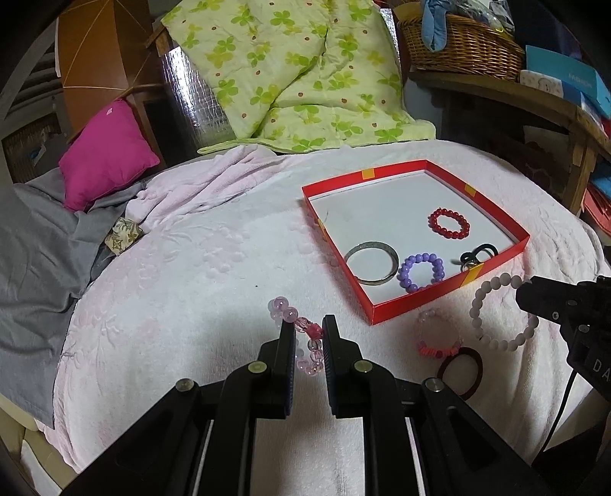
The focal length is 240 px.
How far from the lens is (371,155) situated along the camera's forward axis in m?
0.541

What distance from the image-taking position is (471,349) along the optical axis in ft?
0.538

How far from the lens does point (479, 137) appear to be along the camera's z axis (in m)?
0.775

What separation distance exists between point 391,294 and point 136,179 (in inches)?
32.45

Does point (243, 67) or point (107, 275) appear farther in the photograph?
point (243, 67)

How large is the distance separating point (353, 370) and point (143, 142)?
0.879m

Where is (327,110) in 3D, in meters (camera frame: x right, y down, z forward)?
(0.079, -0.551, 0.720)

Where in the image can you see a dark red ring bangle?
(460,372)

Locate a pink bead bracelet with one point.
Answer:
(437, 336)

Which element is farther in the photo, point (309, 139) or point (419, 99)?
point (419, 99)

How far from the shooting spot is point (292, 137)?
2.358 ft

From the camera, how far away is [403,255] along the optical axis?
264 millimetres

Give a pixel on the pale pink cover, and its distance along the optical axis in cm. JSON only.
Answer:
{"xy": [191, 275], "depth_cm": 32.6}

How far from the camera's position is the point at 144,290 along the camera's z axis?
0.326m

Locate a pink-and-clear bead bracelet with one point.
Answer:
(304, 328)

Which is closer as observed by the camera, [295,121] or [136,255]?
[136,255]

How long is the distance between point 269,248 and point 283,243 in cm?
2.1

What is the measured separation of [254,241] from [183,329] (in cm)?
17.0

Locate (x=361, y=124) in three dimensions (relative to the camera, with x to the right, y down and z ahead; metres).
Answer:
(0.197, -0.481, 0.706)

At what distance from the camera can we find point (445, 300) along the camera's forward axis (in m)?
0.213

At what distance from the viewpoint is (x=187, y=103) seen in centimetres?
77.2
